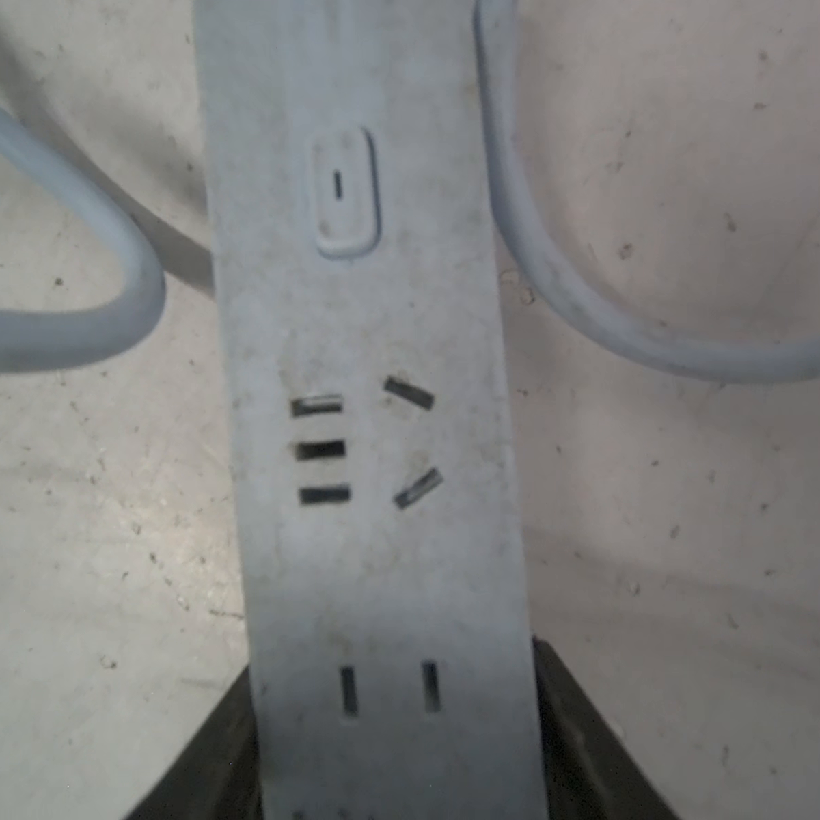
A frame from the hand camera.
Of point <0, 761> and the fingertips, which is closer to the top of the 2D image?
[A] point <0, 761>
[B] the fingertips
B
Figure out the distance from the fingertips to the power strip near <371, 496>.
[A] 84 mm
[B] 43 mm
B
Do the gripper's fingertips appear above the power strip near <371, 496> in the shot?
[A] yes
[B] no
B
